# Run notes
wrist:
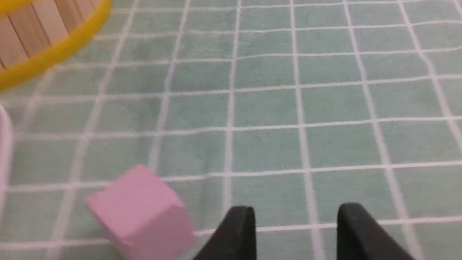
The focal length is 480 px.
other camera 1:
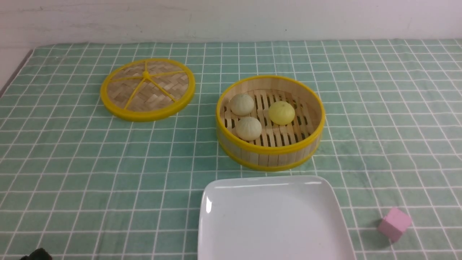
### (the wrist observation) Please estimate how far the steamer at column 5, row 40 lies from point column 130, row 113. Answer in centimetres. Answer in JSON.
{"result_cm": 11.3}

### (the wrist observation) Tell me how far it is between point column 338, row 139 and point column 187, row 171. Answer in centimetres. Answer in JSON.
{"result_cm": 9.9}

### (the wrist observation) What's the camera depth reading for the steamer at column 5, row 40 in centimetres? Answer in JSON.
{"result_cm": 37.8}

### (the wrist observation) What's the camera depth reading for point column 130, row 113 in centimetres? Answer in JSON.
{"result_cm": 35.7}

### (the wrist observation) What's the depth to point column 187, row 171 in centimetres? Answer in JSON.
{"result_cm": 30.8}

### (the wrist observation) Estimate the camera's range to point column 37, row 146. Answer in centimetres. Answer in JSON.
{"result_cm": 34.6}

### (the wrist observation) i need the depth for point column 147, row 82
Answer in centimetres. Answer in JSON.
{"result_cm": 38.0}

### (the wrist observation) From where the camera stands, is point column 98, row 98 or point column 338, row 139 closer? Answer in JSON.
{"result": "point column 338, row 139"}

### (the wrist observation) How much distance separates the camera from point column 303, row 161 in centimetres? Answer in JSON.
{"result_cm": 29.9}

